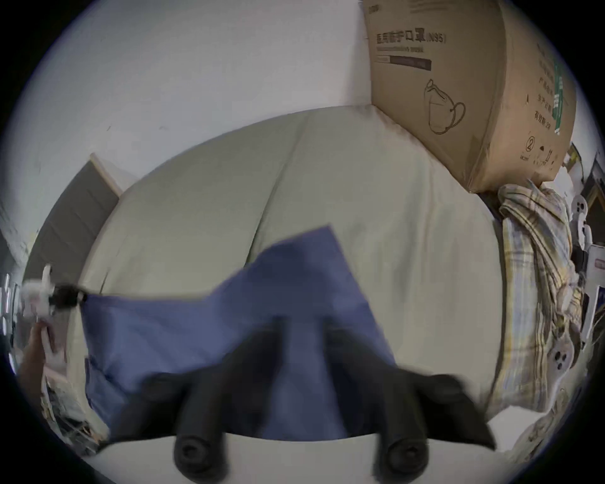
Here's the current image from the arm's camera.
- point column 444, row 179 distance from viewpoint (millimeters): 253
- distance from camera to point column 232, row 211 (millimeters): 299
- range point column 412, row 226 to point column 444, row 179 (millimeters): 156
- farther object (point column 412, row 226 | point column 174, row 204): point column 174, row 204
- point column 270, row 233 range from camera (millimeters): 253
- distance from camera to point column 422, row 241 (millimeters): 198
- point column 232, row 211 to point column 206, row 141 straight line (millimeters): 624
